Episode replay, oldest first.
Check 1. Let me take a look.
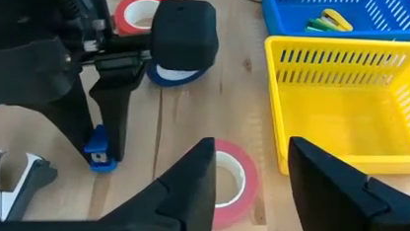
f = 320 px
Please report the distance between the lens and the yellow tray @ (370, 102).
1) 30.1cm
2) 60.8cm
1
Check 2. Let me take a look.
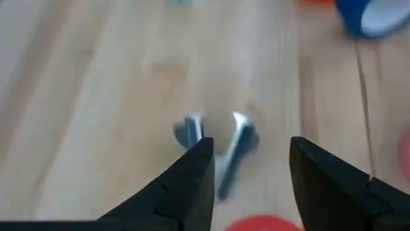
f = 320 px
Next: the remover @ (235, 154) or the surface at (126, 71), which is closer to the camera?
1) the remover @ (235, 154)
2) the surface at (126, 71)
1
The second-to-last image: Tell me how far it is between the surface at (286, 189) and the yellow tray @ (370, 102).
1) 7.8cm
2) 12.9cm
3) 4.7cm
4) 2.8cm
2
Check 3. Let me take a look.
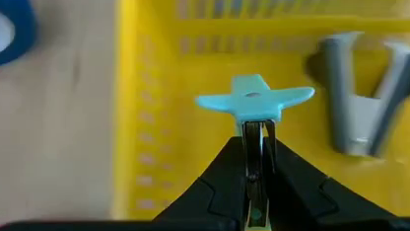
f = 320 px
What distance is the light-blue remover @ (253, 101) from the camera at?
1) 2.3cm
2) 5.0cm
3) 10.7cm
3
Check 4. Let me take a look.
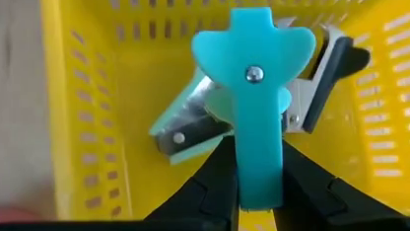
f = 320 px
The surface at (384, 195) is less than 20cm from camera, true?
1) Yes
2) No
1
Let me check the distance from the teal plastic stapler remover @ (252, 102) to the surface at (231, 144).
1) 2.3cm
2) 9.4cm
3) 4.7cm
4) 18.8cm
1
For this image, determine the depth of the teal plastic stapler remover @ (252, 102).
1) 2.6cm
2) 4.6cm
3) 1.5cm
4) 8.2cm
4
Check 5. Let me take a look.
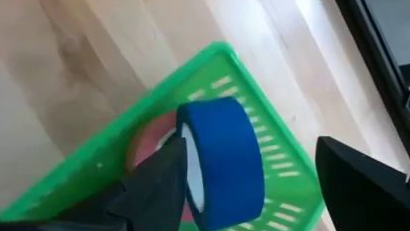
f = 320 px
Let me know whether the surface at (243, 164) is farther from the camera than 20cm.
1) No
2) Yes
1
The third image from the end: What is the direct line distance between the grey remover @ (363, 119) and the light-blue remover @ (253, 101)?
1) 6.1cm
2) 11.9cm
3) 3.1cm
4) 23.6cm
1
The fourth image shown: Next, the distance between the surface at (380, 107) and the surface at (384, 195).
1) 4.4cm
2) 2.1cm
1
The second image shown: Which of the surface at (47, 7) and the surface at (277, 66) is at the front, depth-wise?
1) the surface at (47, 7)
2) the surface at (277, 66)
2
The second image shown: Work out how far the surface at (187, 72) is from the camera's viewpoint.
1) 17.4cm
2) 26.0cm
2
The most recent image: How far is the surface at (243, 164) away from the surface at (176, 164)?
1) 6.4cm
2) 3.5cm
2
